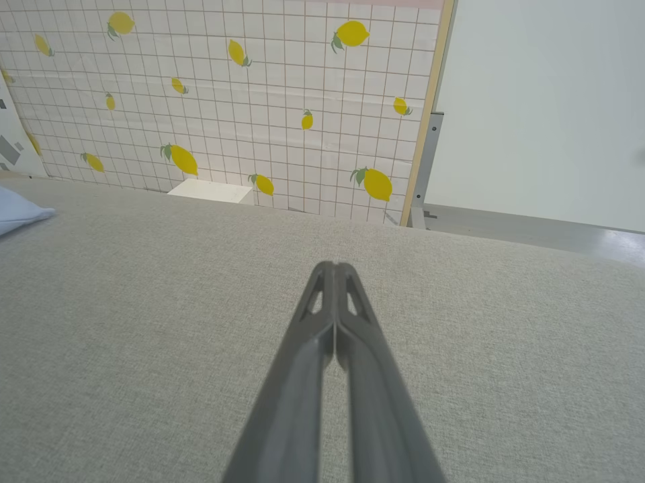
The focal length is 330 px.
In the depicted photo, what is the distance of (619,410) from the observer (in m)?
0.23

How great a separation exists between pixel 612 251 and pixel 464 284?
1.10m

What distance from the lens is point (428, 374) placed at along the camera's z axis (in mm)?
249

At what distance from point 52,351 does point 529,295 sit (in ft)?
1.42

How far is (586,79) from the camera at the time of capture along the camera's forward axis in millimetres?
841

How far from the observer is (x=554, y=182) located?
3.282 feet

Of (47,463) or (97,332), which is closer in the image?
(47,463)

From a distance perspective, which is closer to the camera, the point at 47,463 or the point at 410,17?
the point at 47,463

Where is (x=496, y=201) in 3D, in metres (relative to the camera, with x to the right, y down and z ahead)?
(0.566, -0.130, 1.072)

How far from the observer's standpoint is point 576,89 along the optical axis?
85.8 cm

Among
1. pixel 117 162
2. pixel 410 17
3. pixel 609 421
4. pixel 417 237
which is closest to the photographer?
pixel 609 421

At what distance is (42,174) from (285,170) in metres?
0.93

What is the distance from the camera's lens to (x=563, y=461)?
203 mm

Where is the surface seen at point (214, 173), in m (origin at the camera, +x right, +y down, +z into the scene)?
(-0.329, -0.209, 1.016)

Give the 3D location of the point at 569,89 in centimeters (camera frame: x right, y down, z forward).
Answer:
(66.0, -40.7, 86.2)

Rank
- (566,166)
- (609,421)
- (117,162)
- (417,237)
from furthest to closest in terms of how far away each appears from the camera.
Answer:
(117,162) > (566,166) > (417,237) > (609,421)

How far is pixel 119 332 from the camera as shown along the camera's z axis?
0.27 meters

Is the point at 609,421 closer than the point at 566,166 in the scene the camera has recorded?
Yes

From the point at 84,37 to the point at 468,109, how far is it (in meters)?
1.07

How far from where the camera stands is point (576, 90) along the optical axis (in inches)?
33.85

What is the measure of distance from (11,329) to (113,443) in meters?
0.15

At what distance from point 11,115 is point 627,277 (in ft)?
5.26

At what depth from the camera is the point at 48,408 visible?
0.713 feet
